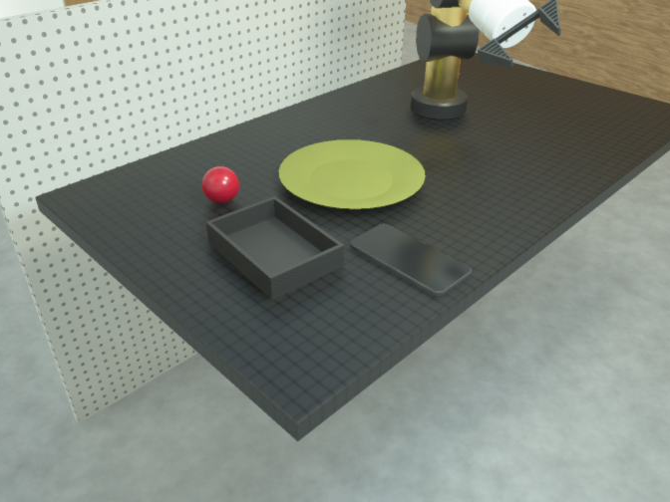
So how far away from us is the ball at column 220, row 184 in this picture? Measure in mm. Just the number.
899

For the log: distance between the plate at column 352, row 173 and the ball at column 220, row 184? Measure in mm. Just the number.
233

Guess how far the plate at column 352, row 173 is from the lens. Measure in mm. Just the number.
1014

